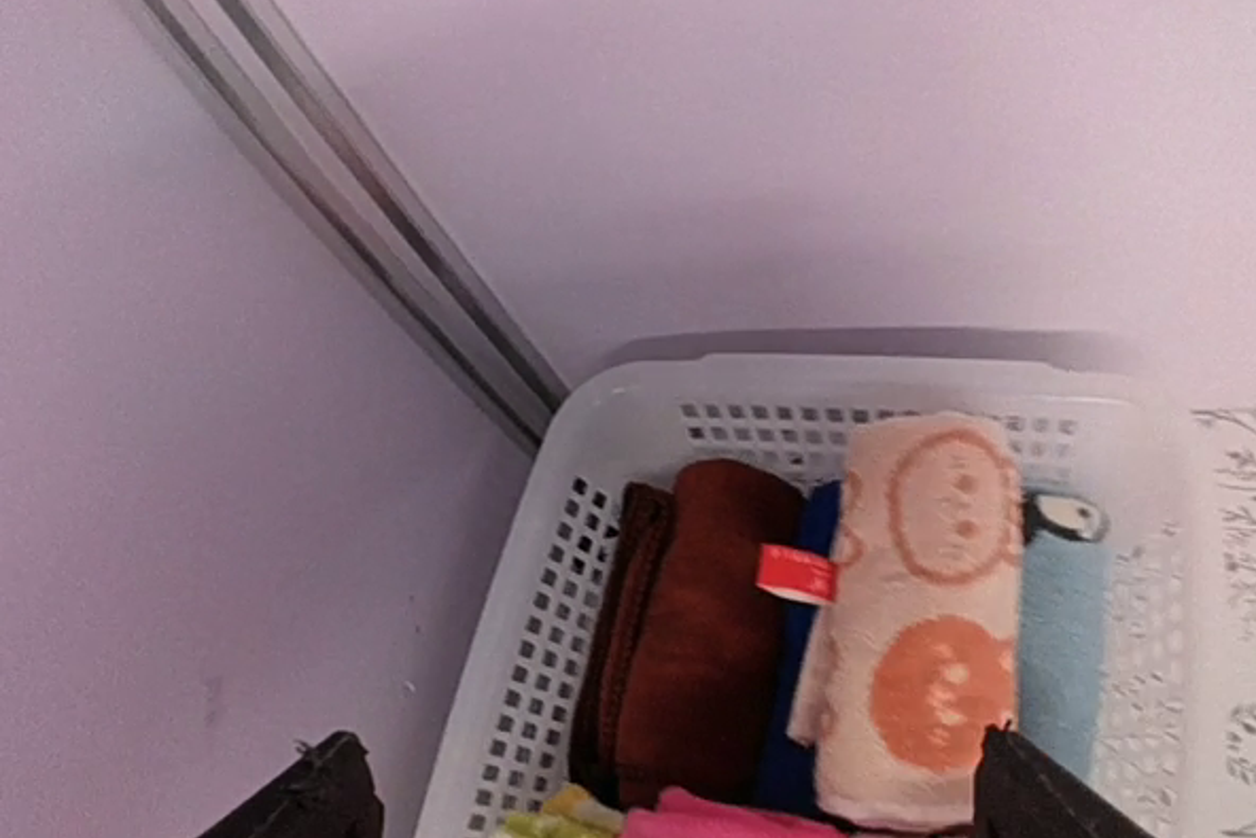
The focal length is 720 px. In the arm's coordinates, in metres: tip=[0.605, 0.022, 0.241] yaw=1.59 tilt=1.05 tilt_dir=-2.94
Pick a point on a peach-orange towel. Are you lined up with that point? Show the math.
Peach-orange towel: pixel (906, 671)
Where the gripper would land if it went straight down: (811, 808)
Offset right in the picture: about 0.036 m
Offset up in the picture: about 0.040 m
Picture right, in the arm's axes = (cos(yaw), sin(yaw)) = (cos(1.59), sin(1.59)) = (-0.019, 1.000)
Picture up, in the arm's axes = (-sin(yaw), cos(yaw)) = (-1.000, -0.019)
Move = offset right * picture right + offset up * picture up = 0.036 * (-0.019, 1.000) + 0.040 * (-1.000, -0.019) = (-0.041, 0.035) m
New position = tip + move = (0.605, 0.022) + (-0.041, 0.035) = (0.564, 0.057) m
Distance to move = sqrt((-0.041)^2 + 0.035^2) = 0.054 m
Lined up (within 0.02 m)? 0.054 >= 0.02, so no
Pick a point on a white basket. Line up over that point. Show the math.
White basket: pixel (1095, 435)
Where the gripper would land if it went straight down: (811, 808)
Offset right in the picture: about 0.122 m
Offset up in the picture: about 0.120 m
Picture right, in the arm's axes = (cos(yaw), sin(yaw)) = (cos(1.59), sin(1.59)) = (-0.019, 1.000)
Picture up, in the arm's axes = (-sin(yaw), cos(yaw)) = (-1.000, -0.019)
Move = offset right * picture right + offset up * picture up = 0.122 * (-0.019, 1.000) + 0.120 * (-1.000, -0.019) = (-0.122, 0.120) m
New position = tip + move = (0.605, 0.022) + (-0.122, 0.120) = (0.483, 0.142) m
Distance to move = sqrt((-0.122)^2 + 0.120^2) = 0.171 m
Lined up before the move (within 0.02 m)? 0.171 >= 0.02, so no
